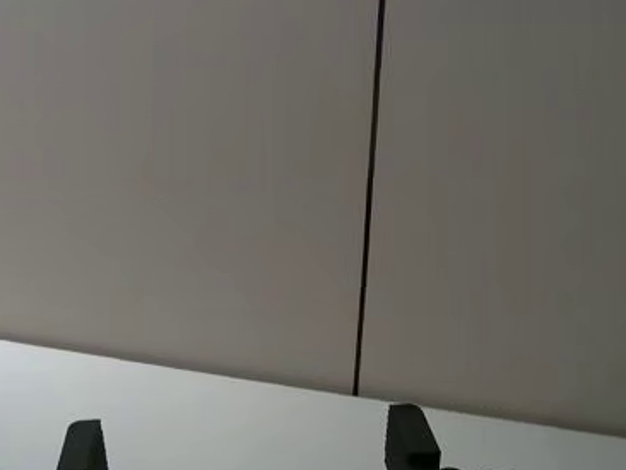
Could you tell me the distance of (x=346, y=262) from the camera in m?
0.546

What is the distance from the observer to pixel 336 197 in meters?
0.529

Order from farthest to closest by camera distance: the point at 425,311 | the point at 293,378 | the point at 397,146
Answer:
the point at 293,378, the point at 425,311, the point at 397,146

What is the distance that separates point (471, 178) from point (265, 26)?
0.604ft

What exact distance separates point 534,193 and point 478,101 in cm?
7.7

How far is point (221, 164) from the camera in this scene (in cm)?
54.0

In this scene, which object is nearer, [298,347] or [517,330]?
[517,330]

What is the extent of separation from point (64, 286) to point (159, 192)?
14.9cm

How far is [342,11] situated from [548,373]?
12.39 inches

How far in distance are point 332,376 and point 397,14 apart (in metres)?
0.298

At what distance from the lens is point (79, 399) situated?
1.837 feet

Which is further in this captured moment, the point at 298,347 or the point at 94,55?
the point at 298,347

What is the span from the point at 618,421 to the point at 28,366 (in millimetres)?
505

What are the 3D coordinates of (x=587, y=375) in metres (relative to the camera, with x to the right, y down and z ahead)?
(0.207, 0.107, 0.536)

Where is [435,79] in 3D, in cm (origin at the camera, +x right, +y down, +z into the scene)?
(8.3, -10.7, 48.4)

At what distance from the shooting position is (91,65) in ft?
1.745

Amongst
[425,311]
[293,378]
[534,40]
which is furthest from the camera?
[293,378]

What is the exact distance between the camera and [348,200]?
1.731 ft

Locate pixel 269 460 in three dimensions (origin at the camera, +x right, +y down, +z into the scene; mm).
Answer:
(-33, 170, 501)

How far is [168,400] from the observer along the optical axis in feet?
1.843

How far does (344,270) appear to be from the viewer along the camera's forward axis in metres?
0.549

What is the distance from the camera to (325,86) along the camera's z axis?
501 millimetres
